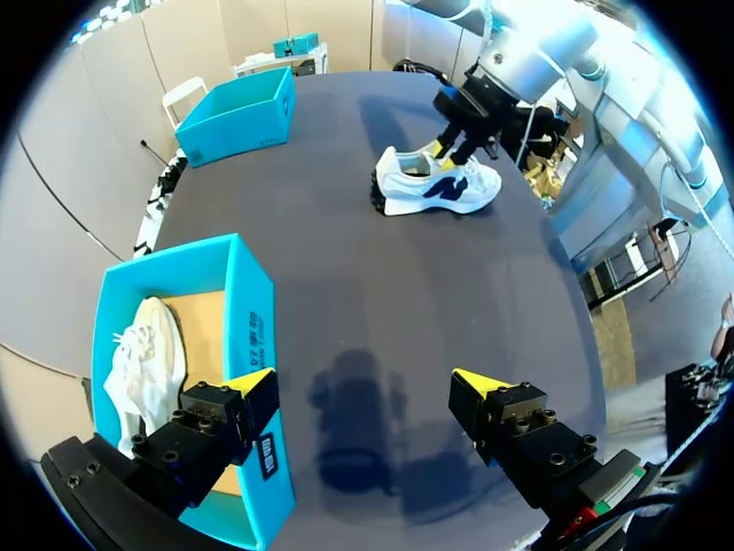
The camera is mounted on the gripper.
Order point x=250, y=308 and point x=414, y=277 by distance to the camera: which is closest?
(A) point x=414, y=277 (B) point x=250, y=308
B
Between point x=224, y=286 and point x=414, y=277, how far is it?
(A) 55.3 centimetres (B) 167.3 centimetres (C) 31.8 centimetres (D) 96.2 centimetres
C
Can you tell how far point x=507, y=150 is from the camera?
(A) 327.6 centimetres (B) 98.7 centimetres (C) 147.3 centimetres (D) 219.7 centimetres
C
How do point x=224, y=286 and point x=390, y=125 compare, which is closer to the camera?
(A) point x=390, y=125 (B) point x=224, y=286
B
What is the distance between the camera and point x=366, y=488?
(A) 36.8 centimetres (B) 25.5 centimetres
B
Where along the depth axis is point x=209, y=249, counting from the camera?
(A) 50.3 centimetres (B) 25.9 centimetres (C) 6.9 centimetres (D) 13.4 centimetres
B
Straight-line distance, point x=250, y=308 to point x=366, y=488?
(A) 46.4 centimetres (B) 109.8 centimetres (C) 71.4 centimetres (D) 30.2 centimetres
D
